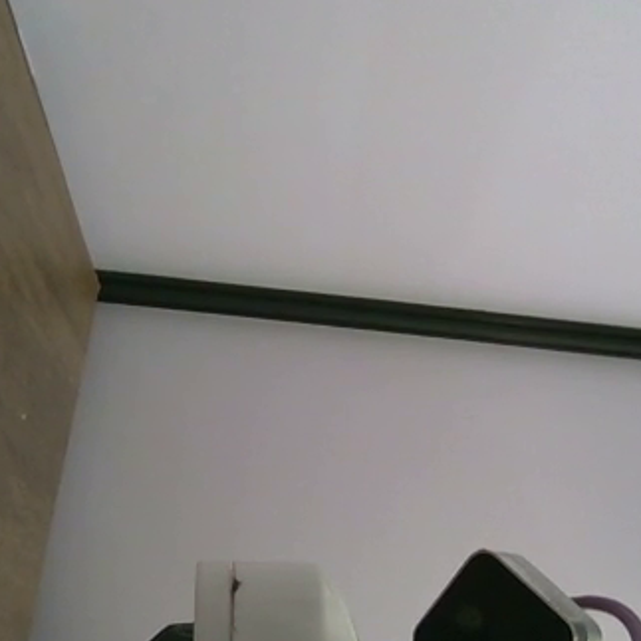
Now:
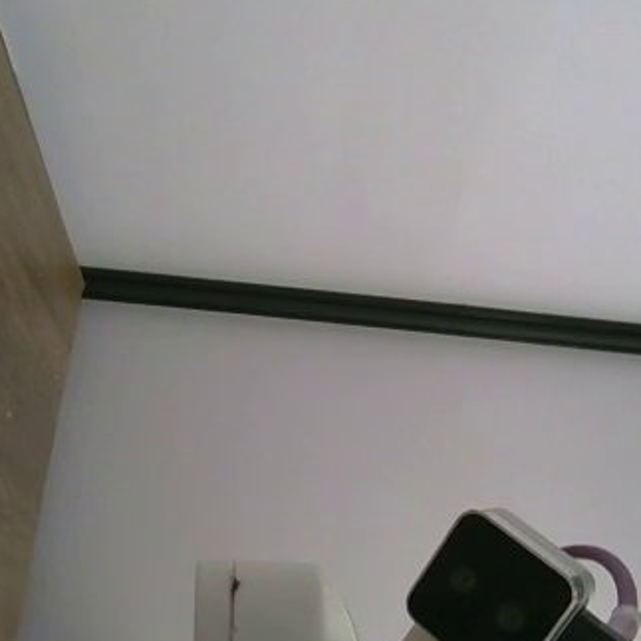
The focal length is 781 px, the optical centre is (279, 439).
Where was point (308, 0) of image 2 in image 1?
[325, 5]
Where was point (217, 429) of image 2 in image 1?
[230, 433]
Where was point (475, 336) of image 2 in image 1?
[490, 341]
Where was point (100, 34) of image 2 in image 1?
[117, 39]
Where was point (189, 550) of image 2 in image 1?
[201, 554]
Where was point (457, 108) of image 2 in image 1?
[473, 112]
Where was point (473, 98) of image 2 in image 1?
[489, 102]
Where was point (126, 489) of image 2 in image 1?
[138, 492]
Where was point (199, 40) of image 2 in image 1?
[215, 45]
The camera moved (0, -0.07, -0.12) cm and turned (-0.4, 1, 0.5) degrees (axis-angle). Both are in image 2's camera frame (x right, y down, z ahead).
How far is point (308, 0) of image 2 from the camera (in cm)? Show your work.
In image 1: (325, 5)
Lens distortion: small
With the camera's turn undone = (325, 5) rotated by (0.4, -1, -0.5) degrees = (308, -2)
Parallax in y = -2 - 0 = -2 px, too small to triangulate
Depth by eye ≈ 57.6 cm
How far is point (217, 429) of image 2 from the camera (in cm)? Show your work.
In image 1: (230, 433)
Lens distortion: small
With the camera's turn undone = (230, 433) rotated by (0.4, -1, -0.5) degrees = (216, 428)
Parallax in x = 216 - 217 = -1 px, too small to triangulate
Depth by eye ≈ 89.2 cm
